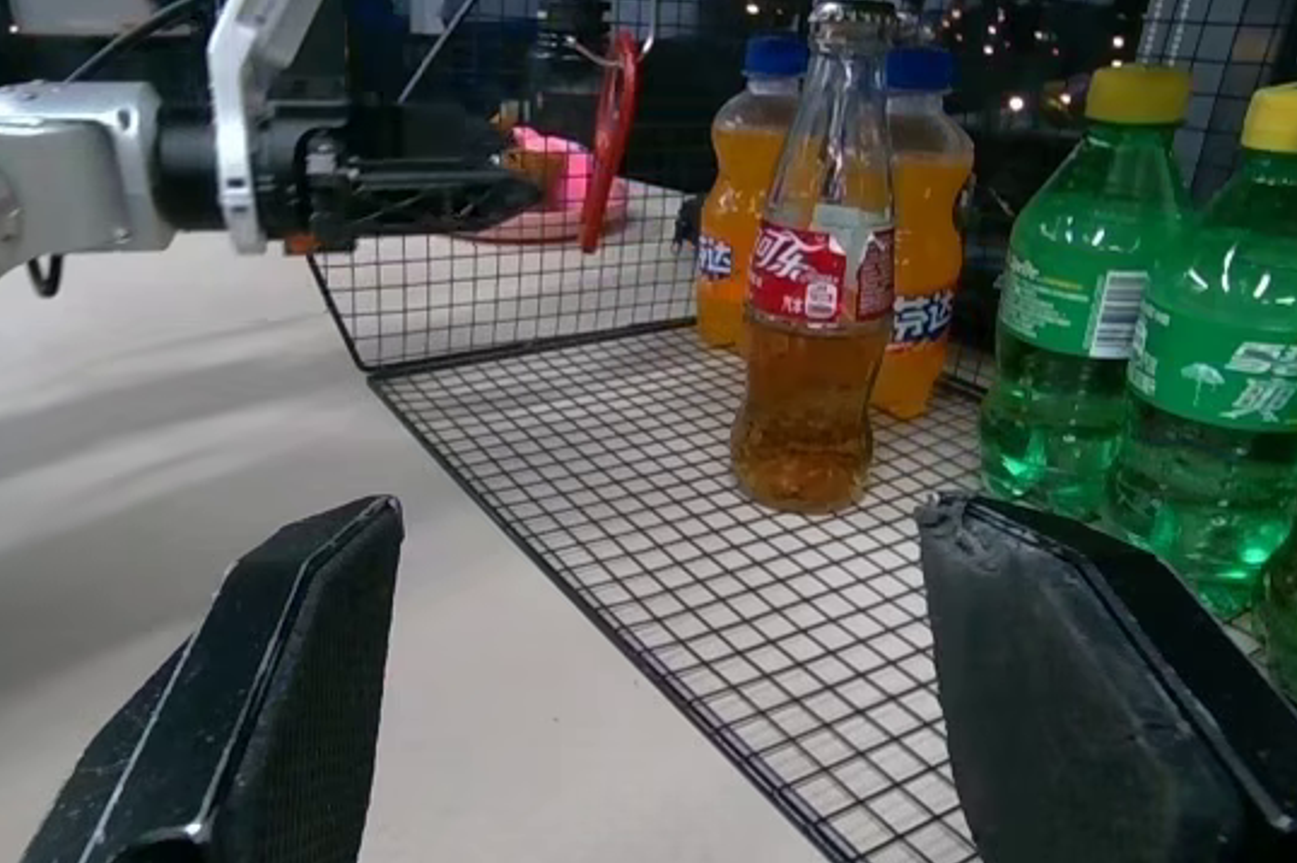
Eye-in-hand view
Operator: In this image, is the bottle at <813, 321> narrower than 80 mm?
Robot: Yep
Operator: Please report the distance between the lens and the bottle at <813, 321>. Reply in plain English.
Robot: The camera is separated from the bottle at <813, 321> by 341 mm.
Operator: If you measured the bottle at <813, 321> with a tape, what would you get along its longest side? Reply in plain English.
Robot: The object referred to as the bottle at <813, 321> is roughly 174 mm long.
